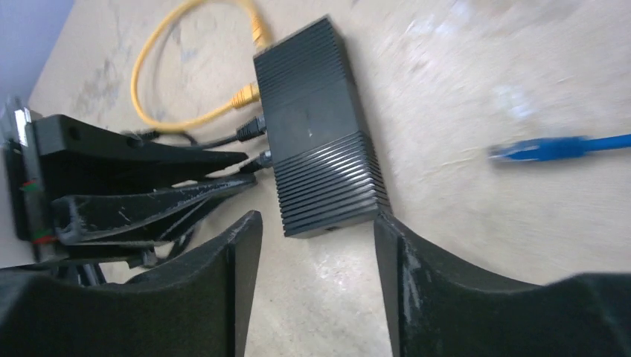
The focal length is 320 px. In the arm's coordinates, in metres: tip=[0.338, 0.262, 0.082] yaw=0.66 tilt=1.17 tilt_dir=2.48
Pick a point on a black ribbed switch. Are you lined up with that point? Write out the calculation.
Black ribbed switch: pixel (330, 182)
Spot straight below the gripper: (374, 251)
Offset right in the image ≈ -0.014 m
Offset up in the image ≈ 0.040 m
Image right, in the arm's axes = (cos(yaw), sin(yaw)) = (cos(0.66), sin(0.66)) = (0.790, 0.613)
Image up, in the arm's axes = (-sin(yaw), cos(yaw)) = (-0.613, 0.790)
Move = offset right × image right + offset up × image up = -0.014 × (0.790, 0.613) + 0.040 × (-0.613, 0.790) = (-0.036, 0.023) m
New position = tip + move = (0.338, 0.262) + (-0.036, 0.023) = (0.302, 0.285) m
Distance to move = √((-0.036)² + 0.023²) = 0.043 m
Lined up (within 0.02 m)? 0.043 ≥ 0.02, so no
